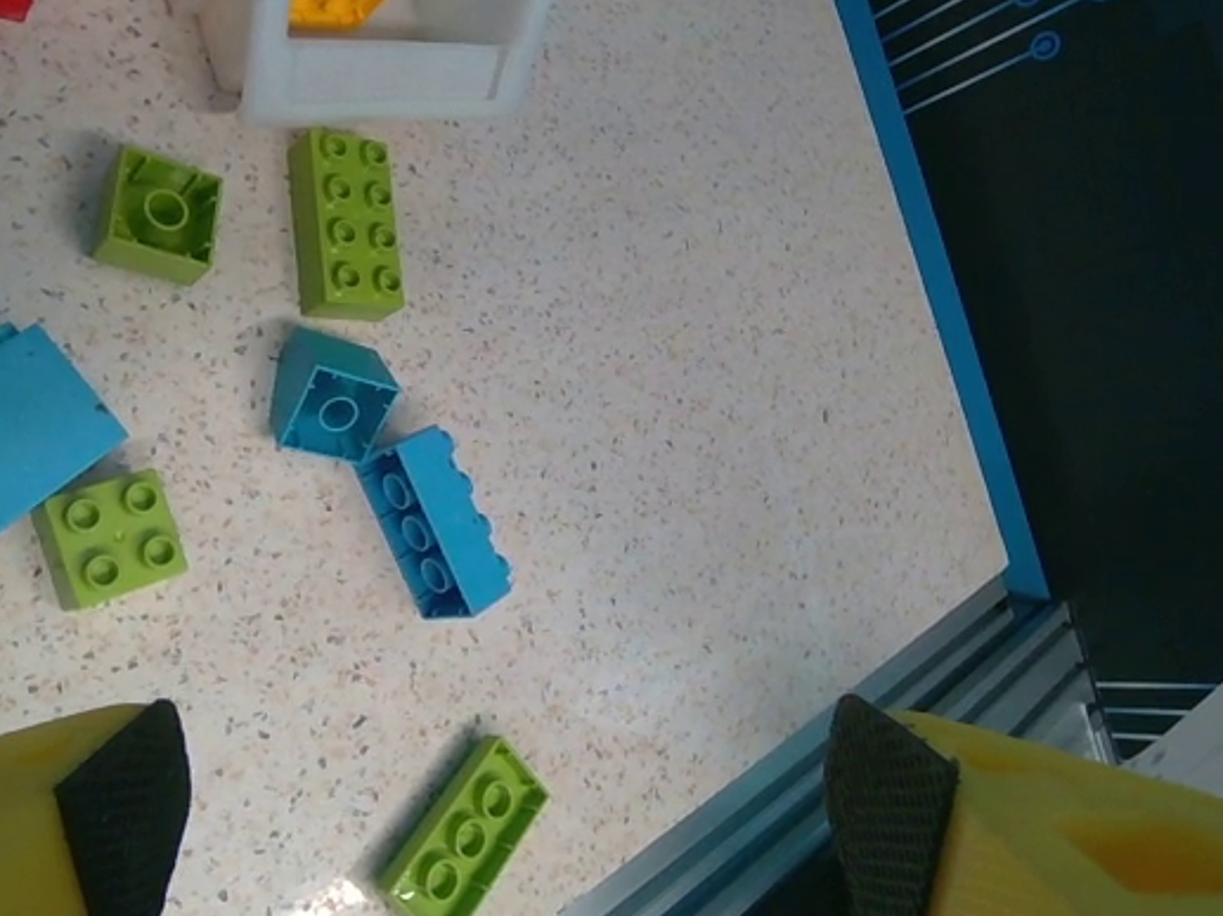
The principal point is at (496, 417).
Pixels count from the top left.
**Identify the blue slope and give its position relative to the camera as x, y, z in inches, using the axes x right, y down, z forward.**
(-4.8, 0.2, 9.2)

